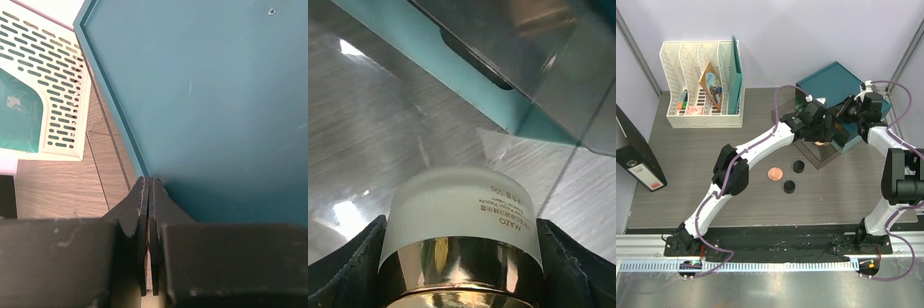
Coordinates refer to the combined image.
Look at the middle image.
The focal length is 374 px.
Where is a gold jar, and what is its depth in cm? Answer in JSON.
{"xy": [459, 272], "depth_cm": 9.7}
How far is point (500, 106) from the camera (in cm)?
25.7
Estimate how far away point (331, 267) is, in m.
0.094
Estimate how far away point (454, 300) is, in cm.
9.8
